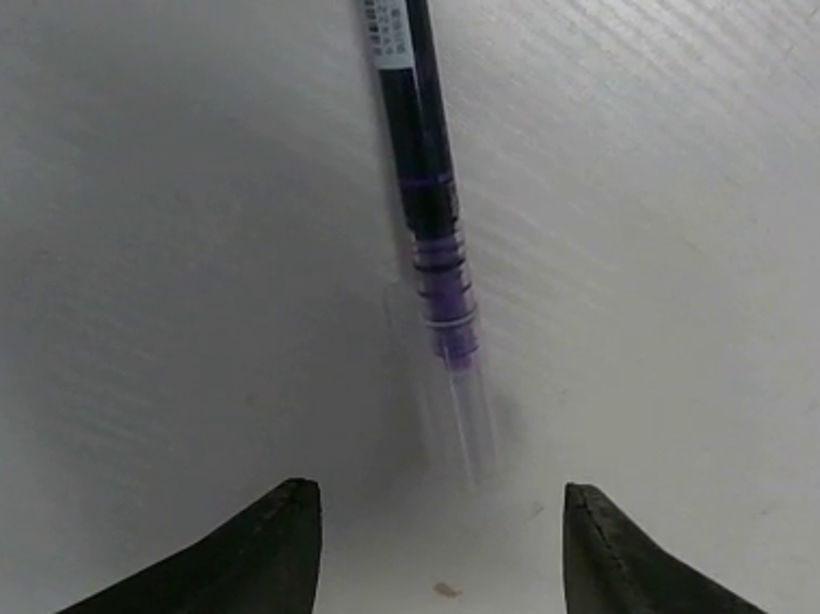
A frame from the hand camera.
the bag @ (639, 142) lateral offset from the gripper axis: Not visible.
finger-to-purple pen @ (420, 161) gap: 5.8 centimetres.
